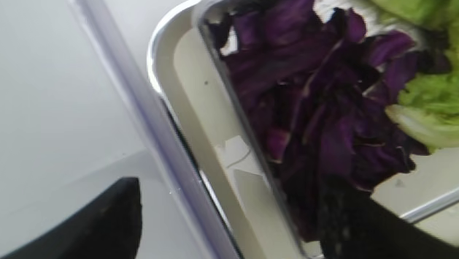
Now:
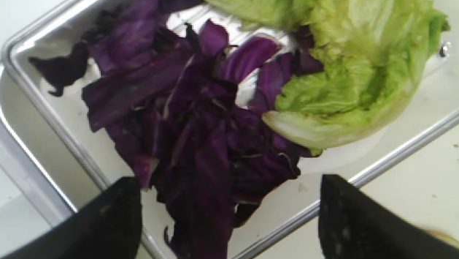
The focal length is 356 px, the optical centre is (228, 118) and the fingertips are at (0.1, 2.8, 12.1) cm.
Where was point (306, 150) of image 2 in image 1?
[422, 147]
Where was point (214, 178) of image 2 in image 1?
[337, 160]
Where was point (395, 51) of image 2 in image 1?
out of view
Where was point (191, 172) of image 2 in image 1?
[314, 152]
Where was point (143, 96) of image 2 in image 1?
[289, 73]
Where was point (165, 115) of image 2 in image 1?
[306, 94]
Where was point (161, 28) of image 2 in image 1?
[311, 9]
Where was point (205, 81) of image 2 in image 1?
[341, 67]
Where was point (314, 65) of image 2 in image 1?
[445, 66]
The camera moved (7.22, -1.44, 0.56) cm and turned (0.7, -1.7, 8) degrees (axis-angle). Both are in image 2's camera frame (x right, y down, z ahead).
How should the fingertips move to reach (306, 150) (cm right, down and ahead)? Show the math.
Match in image 1: (422, 147)
Lens distortion: small
With the camera's turn undone = (422, 147) rotated by (-0.7, 1.7, -8) degrees = (439, 123)
Shift in x = 439 − 306 = 133 px
Pixels from centre = 439 − 228 = 211 px
Depth = (focal length × move right − pixels from centre × move ahead) ÷ shift = (356 × 7.22 − 211 × 0.56) ÷ 133 = (2570.32 − 118.16) ÷ 133 = 2452.16 ÷ 133 = 18.4 cm
Right of the camera = (x − centre x) × depth ÷ focal length = (306 − 228) × 18.4 ÷ 356 = 4.0 cm
Down from the camera = (y − centre y) × depth ÷ focal length = (150 − 118) × 18.4 ÷ 356 = 1.7 cm
From the fingertips = (right, down, depth) − fingertips = (4.0, 1.7, 18.4) − (0.1, 2.8, 12.1) = (3.9, -1.1, 6.3) cm
Is that point where the fingertips would close? no
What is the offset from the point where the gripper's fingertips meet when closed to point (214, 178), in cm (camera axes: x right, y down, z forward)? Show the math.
Match in image 1: (337, 160)
Lens distortion: small
With the camera's turn undone = (337, 160) rotated by (-0.7, 1.7, -8) degrees = (354, 148)
Shift in x = 354 − 214 = 140 px
Pixels from centre = 354 − 228 = 126 px
Depth = (focal length × move right − pixels from centre × move ahead) ÷ shift = (356 × 7.22 − 126 × 0.56) ÷ 140 = (2570.32 − 70.56) ÷ 140 = 2499.76 ÷ 140 = 17.9 cm
Right of the camera = (x − centre x) × depth ÷ focal length = (214 − 228) × 17.9 ÷ 356 = -0.7 cm
Down from the camera = (y − centre y) × depth ÷ focal length = (178 − 118) × 17.9 ÷ 356 = 3.0 cm
From the fingertips = (right, down, depth) − fingertips = (-0.7, 3.0, 17.9) − (0.1, 2.8, 12.1) = (-0.8, 0.2, 5.8) cm
Is that point where the fingertips would close? no
